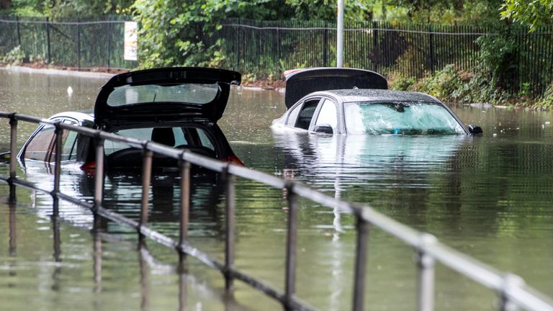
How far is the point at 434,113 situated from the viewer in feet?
56.1

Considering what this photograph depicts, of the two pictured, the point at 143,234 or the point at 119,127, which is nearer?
the point at 143,234

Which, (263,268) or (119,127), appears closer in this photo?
(263,268)

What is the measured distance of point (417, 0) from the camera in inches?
1326

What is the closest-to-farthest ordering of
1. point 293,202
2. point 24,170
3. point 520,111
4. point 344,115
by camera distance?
point 293,202, point 24,170, point 344,115, point 520,111

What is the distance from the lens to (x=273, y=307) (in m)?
6.95

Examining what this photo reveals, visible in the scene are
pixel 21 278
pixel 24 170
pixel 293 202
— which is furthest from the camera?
pixel 24 170

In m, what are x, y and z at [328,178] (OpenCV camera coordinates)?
(0.59, 0.26, 13.61)

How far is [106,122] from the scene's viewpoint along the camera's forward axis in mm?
11547

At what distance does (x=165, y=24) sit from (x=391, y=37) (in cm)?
1142

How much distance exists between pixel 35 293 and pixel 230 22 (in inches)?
1513

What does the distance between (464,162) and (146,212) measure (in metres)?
7.42

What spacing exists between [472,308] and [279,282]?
4.39ft

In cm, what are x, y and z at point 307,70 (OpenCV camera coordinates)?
(52, -142, 2020)

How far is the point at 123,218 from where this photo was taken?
30.2 feet

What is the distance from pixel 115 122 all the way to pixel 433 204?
3.14m

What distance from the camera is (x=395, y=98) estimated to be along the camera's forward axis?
16.9 m

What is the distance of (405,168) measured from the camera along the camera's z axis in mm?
14609

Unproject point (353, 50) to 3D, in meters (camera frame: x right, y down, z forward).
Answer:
(2.50, -3.41, 39.28)

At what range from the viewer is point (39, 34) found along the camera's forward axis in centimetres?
5744

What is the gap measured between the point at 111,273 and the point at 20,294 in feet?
2.54

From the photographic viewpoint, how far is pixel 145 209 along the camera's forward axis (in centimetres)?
888
